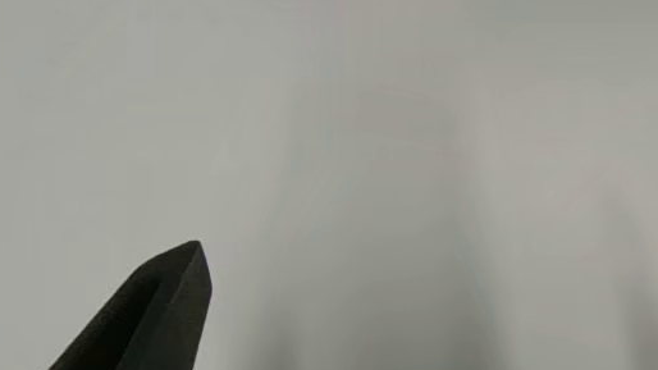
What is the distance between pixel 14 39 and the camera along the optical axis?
40.4 cm

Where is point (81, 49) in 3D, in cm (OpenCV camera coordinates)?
(-10.2, -5.5, 38.4)

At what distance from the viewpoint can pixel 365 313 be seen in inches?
9.71

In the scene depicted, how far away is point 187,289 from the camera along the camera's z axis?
4.58 inches

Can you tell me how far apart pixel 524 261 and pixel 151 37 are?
0.20 meters

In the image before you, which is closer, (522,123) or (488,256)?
(488,256)

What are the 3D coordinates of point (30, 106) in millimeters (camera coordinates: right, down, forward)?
(-118, -29, 365)

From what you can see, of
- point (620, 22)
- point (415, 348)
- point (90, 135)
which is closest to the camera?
point (415, 348)

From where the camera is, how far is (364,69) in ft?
1.07

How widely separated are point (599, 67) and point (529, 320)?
0.361 ft

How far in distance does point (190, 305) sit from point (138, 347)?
19mm

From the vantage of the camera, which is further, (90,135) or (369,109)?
(90,135)

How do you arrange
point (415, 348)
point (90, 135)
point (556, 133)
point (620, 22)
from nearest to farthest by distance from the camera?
point (415, 348) → point (556, 133) → point (620, 22) → point (90, 135)

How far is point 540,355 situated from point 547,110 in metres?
0.10

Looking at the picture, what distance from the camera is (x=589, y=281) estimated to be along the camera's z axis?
0.23 meters

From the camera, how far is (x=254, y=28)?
362 millimetres

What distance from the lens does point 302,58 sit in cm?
34.0

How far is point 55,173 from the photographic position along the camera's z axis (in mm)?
332

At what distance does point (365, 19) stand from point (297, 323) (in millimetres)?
146

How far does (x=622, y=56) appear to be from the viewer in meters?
0.29

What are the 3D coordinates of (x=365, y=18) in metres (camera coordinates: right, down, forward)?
(0.016, -0.066, 0.347)

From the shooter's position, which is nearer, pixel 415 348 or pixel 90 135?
pixel 415 348

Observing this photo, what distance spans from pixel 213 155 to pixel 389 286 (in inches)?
3.75
